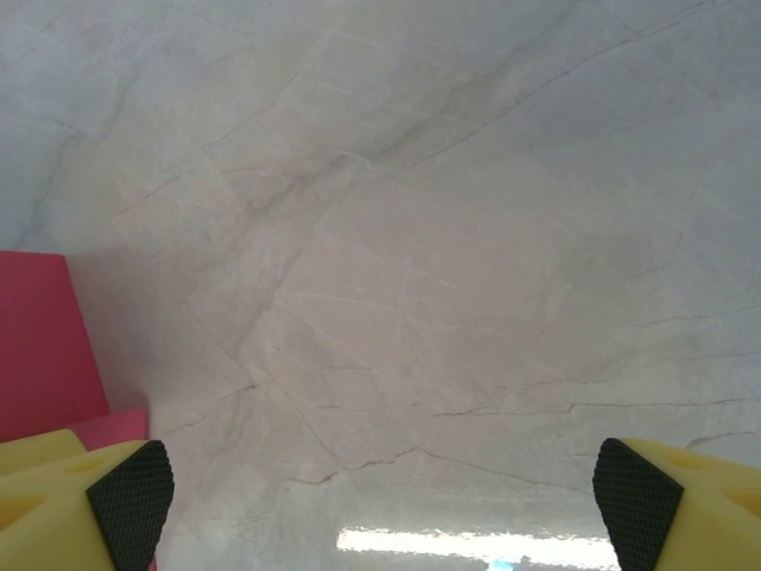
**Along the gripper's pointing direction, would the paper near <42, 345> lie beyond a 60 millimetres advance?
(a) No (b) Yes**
b

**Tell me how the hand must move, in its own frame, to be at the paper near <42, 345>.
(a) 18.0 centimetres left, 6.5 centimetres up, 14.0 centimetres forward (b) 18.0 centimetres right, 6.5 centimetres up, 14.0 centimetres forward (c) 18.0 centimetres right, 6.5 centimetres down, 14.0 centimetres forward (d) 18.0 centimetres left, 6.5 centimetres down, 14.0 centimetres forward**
d

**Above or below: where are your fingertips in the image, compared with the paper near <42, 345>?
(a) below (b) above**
a

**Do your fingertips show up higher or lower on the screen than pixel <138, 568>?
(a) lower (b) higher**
b

